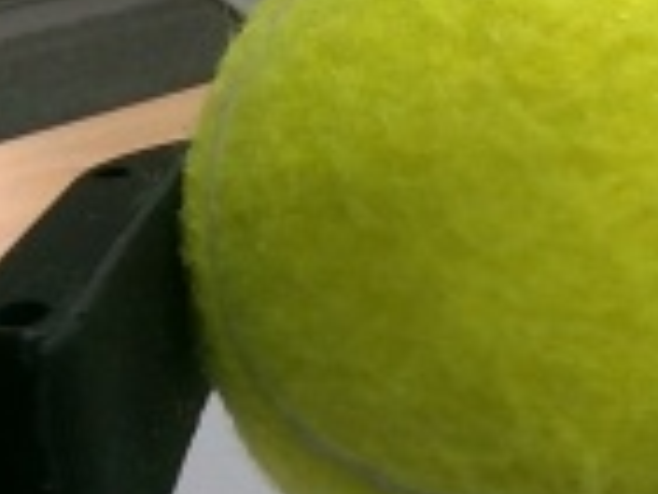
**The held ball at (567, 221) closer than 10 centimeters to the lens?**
Yes

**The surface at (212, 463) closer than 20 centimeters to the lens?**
No

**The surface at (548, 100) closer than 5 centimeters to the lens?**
No

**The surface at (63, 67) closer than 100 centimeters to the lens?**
No

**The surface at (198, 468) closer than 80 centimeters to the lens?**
Yes

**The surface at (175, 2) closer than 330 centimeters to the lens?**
Yes

